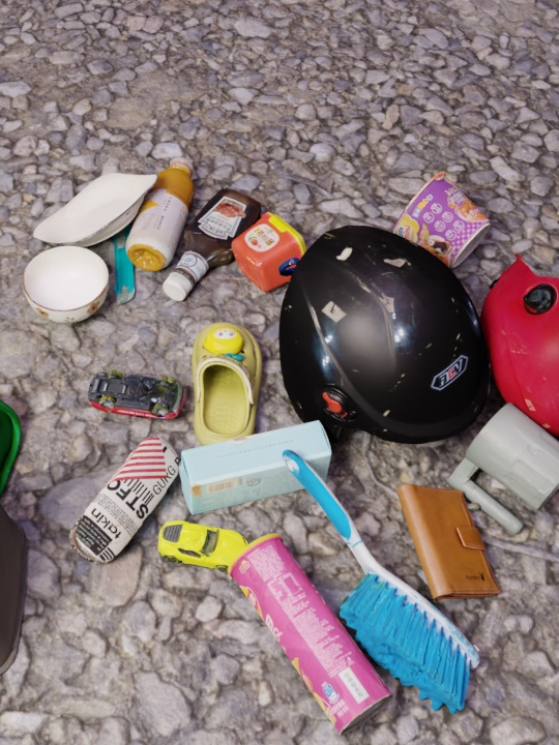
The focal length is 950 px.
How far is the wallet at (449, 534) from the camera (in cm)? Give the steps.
Opposite edges: (428, 486), (467, 598)
True span ≈ 13.4 cm
Span in the image = sqrt((467 - 428)^2 + (598 - 486)^2) = 119 px
Depth = focal length * true span / span in the image = 950 * 13.4 / 119 = 107.0 cm
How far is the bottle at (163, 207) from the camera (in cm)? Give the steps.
Opposite edges: (183, 157), (142, 269)
True span ≈ 17.0 cm
Span in the image = sqrt((183 - 142)^2 + (269 - 157)^2) = 119 px
Depth = focal length * true span / span in the image = 950 * 17.0 / 119 = 135.7 cm
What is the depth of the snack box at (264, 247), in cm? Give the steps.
Opposite edges: (245, 275), (293, 227)
True span ≈ 9.4 cm
Span in the image = sqrt((293 - 245)^2 + (275 - 227)^2) = 68 px
Depth = focal length * true span / span in the image = 950 * 9.4 / 68 = 131.3 cm
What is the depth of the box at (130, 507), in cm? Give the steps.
Opposite edges: (168, 444), (83, 557)
True span ≈ 16.5 cm
Span in the image = sqrt((168 - 83)^2 + (557 - 444)^2) = 141 px
Depth = focal length * true span / span in the image = 950 * 16.5 / 141 = 111.2 cm
